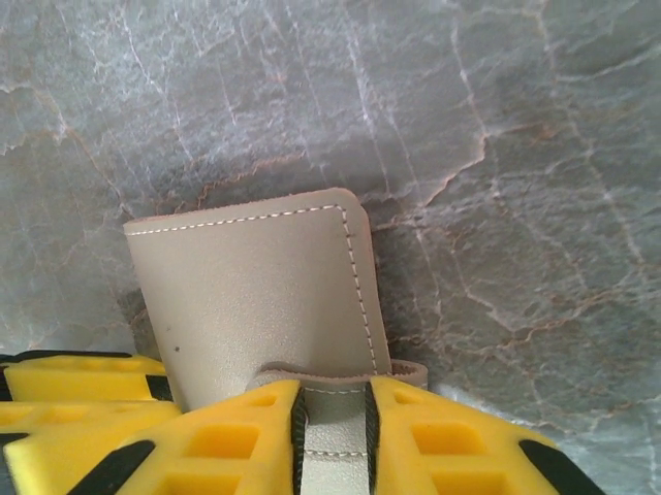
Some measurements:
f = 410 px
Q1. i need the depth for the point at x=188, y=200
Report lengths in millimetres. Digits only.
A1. 122

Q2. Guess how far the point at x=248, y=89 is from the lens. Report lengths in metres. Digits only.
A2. 0.101

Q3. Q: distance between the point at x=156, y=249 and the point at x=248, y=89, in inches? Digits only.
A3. 1.9

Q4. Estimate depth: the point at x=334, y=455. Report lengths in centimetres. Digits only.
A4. 10.2

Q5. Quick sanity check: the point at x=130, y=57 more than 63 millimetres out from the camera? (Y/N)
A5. Y.

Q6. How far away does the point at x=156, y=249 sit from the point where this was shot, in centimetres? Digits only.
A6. 10.7

